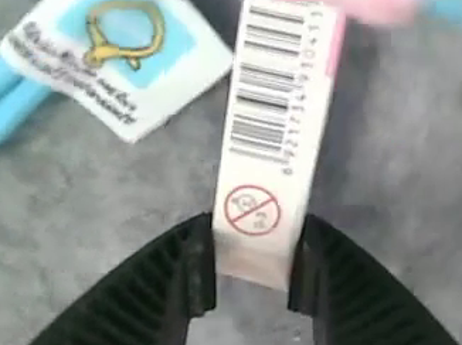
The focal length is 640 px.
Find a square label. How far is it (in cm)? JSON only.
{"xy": [108, 45], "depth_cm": 10.6}
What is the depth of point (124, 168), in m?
0.12
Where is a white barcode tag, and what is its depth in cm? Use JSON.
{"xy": [274, 123], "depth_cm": 10.8}
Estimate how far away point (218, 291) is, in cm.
13.7
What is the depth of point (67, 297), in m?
0.14
